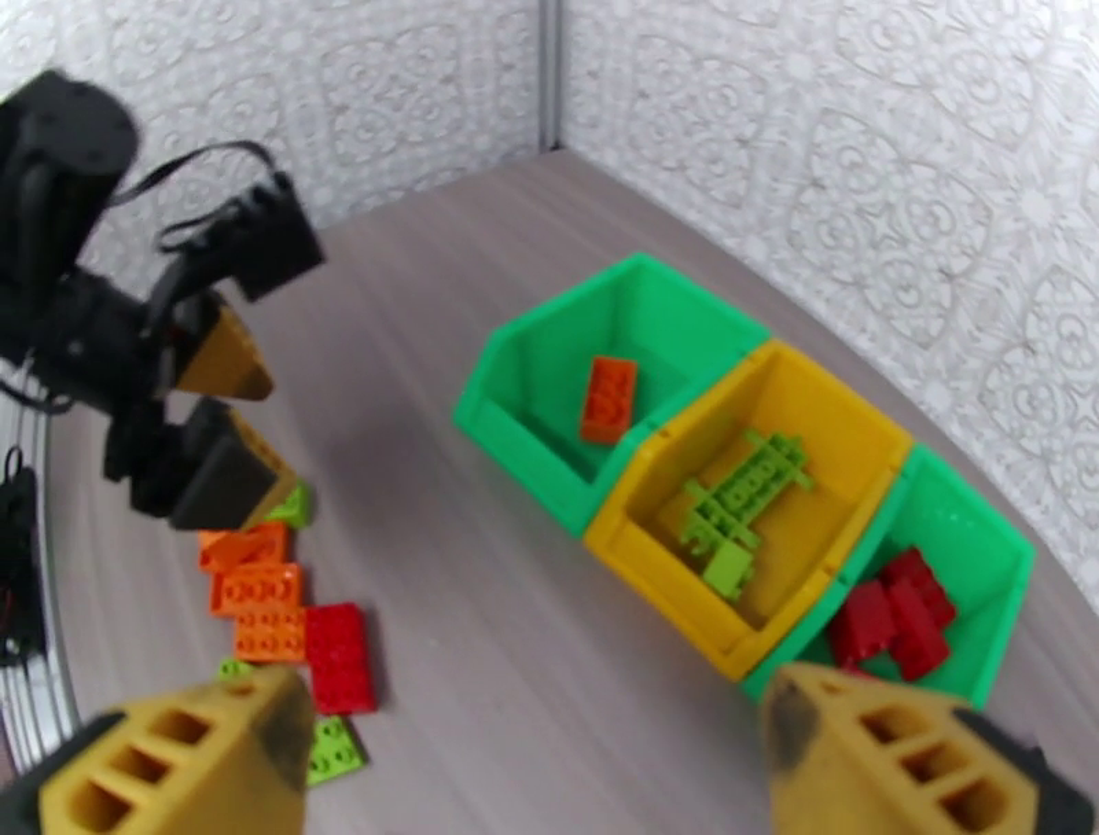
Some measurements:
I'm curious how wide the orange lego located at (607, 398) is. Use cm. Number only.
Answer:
3
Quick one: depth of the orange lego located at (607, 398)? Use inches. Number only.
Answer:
16
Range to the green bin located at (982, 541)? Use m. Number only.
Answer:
0.27
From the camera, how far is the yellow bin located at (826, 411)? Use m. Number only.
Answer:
0.34
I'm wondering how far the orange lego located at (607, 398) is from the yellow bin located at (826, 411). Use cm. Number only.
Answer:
15
